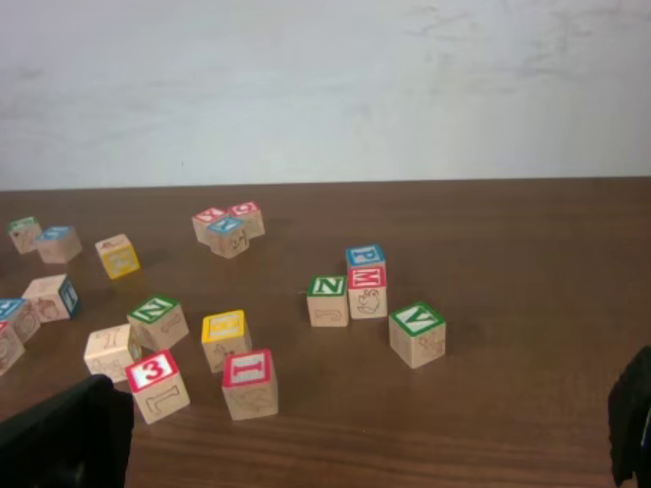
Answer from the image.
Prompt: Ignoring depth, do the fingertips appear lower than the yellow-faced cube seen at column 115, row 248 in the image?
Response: yes

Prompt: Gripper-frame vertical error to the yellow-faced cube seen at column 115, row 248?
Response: 13.6 cm down

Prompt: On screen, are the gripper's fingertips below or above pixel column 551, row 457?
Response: above

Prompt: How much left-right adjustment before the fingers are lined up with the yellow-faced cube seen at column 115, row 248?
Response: 23.5 cm left

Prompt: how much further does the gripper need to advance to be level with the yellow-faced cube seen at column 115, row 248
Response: 34.5 cm

